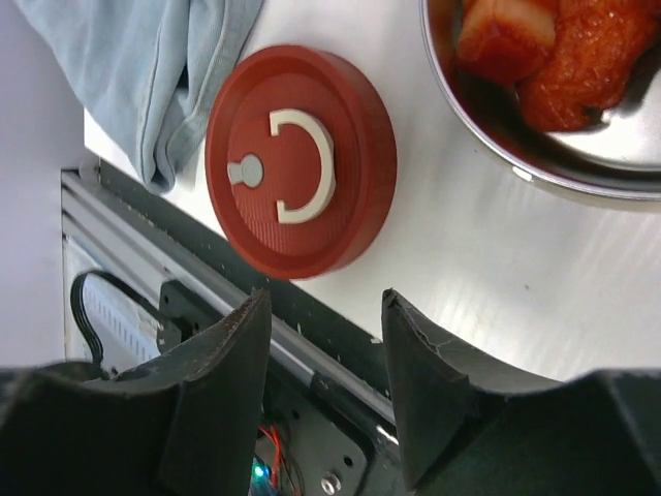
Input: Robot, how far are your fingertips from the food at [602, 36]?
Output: 4.3 inches.
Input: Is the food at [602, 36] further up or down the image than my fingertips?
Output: Up.
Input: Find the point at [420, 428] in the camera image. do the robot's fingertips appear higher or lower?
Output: Higher.
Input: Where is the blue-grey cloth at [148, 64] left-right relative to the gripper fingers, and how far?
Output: 4.1 inches left.
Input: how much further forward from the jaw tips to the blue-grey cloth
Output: 5.8 inches.
